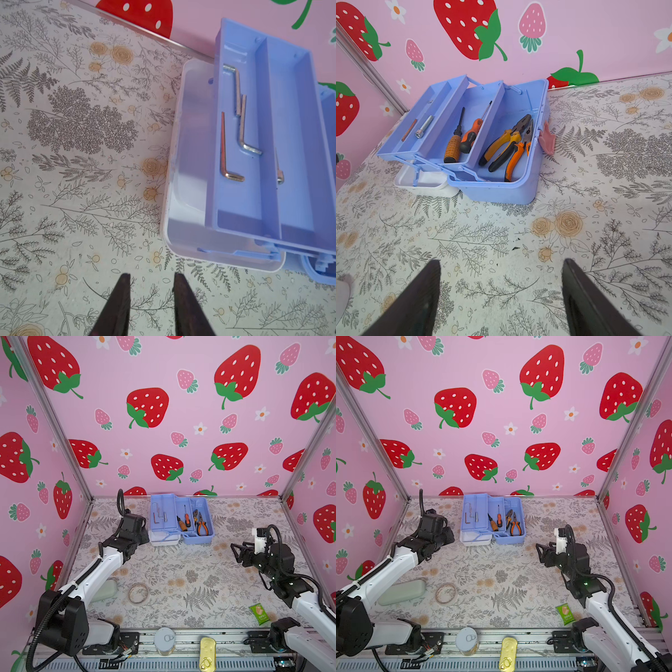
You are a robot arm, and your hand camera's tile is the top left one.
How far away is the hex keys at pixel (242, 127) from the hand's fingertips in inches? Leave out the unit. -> 6.8
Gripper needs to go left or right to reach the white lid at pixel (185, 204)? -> right
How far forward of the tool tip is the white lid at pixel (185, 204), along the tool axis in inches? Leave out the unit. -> 6.7
